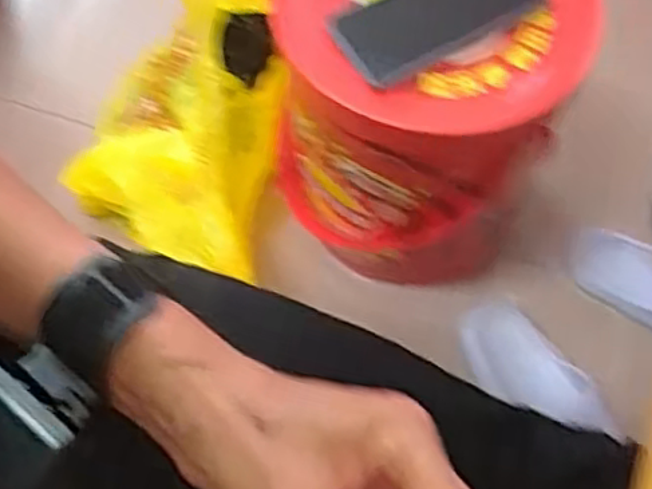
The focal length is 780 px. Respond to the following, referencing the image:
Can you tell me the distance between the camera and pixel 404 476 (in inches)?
10.82

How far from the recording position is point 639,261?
2.631ft

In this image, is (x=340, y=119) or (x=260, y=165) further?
(x=260, y=165)

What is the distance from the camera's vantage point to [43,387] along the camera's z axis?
0.307 meters

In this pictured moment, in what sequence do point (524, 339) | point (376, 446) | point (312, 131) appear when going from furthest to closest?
point (524, 339), point (312, 131), point (376, 446)

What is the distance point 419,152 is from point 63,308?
12.61 inches

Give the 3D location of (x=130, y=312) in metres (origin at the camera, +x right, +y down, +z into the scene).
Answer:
(-0.069, 0.023, 0.298)

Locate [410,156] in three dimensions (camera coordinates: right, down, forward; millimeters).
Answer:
(65, -68, 582)

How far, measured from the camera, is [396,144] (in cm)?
56.7

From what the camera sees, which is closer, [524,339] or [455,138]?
[455,138]

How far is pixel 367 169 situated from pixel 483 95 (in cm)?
11.7

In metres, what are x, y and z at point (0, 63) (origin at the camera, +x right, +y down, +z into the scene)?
(-0.376, -0.216, 0.941)

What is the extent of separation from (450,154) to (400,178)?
6.3 centimetres

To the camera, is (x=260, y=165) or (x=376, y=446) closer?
(x=376, y=446)

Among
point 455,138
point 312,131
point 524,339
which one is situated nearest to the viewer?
point 455,138

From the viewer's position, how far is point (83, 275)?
0.307 metres

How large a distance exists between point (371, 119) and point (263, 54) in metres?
0.392

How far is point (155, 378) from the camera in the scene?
0.291m

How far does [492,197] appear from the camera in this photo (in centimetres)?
67.7

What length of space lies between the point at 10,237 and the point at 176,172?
478 mm

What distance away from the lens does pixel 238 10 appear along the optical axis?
85.9cm

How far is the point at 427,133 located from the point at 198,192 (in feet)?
1.001

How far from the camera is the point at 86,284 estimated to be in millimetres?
306
